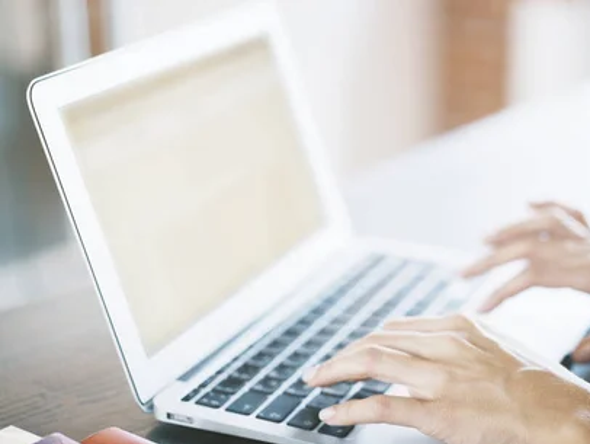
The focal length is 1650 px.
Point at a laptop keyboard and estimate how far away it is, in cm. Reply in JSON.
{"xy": [321, 339], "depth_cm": 102.8}
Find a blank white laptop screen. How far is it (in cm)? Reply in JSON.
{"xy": [194, 184], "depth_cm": 102.0}
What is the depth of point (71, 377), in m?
1.012
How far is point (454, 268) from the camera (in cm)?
114.6
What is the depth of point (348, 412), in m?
0.914
